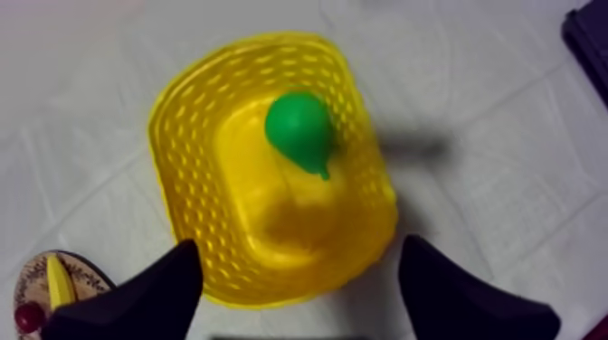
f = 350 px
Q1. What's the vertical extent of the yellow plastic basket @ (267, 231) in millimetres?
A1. 99

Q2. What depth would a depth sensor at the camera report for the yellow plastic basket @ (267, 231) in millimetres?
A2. 362

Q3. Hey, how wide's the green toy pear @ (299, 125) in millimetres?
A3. 66

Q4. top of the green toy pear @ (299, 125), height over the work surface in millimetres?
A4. 39

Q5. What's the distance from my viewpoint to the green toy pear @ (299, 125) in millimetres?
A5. 332

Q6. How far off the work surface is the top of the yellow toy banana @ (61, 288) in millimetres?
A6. 39

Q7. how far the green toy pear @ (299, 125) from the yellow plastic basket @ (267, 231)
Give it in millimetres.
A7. 116

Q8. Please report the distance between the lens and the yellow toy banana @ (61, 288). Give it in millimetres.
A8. 353

